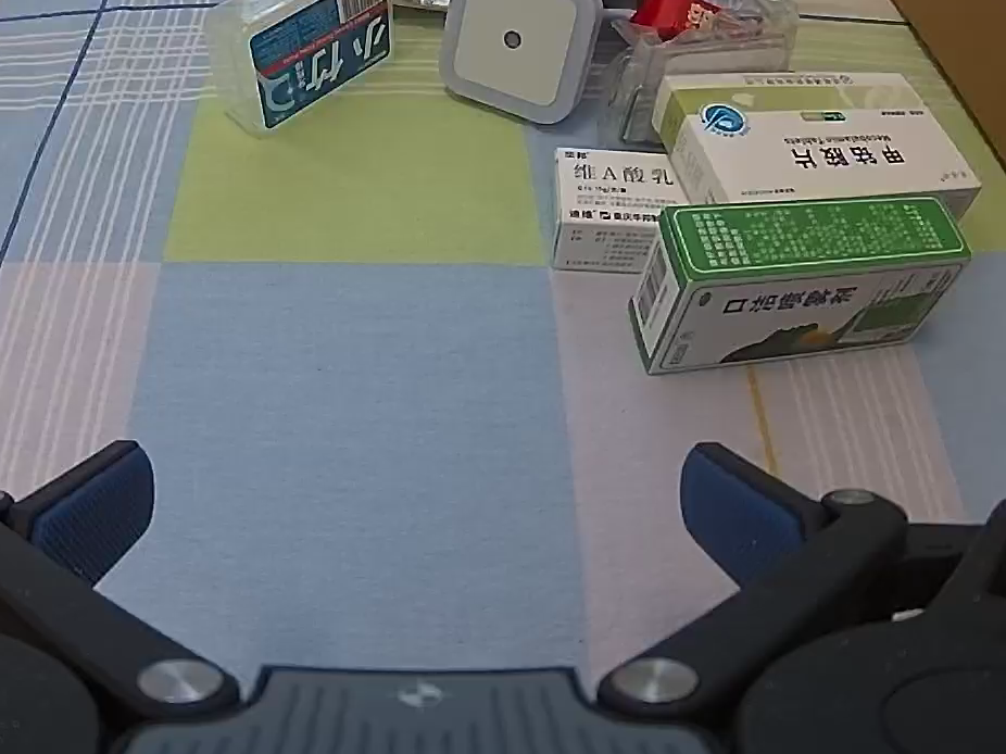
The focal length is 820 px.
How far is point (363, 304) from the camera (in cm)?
29.1
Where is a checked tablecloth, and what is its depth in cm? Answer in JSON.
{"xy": [273, 344], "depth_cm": 28.1}
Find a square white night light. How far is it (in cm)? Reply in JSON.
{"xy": [519, 37], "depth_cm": 33.2}
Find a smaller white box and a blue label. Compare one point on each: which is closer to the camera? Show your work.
Smaller white box: pixel (610, 209), depth ≈ 28.5 cm
Blue label: pixel (316, 46), depth ≈ 33.2 cm
Depths: 28.5 < 33.2
Closer to the camera: smaller white box
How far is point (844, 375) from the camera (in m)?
0.27
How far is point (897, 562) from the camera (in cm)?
7.9
